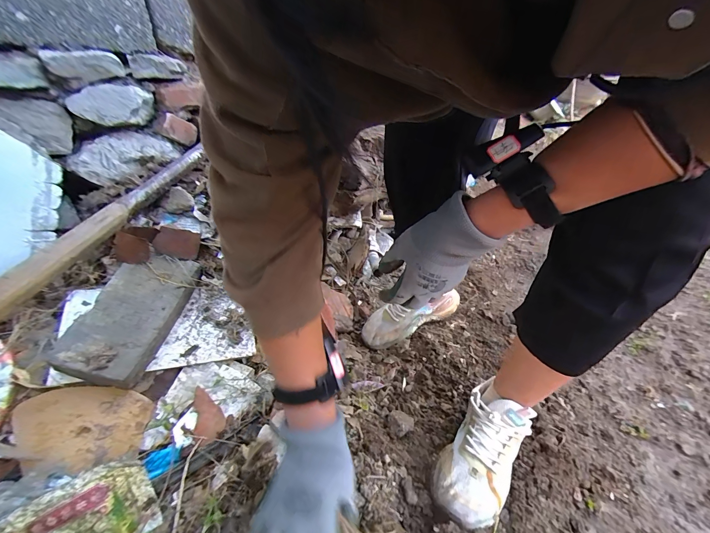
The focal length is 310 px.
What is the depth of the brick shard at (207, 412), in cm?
50.8
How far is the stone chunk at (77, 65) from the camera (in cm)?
66.1
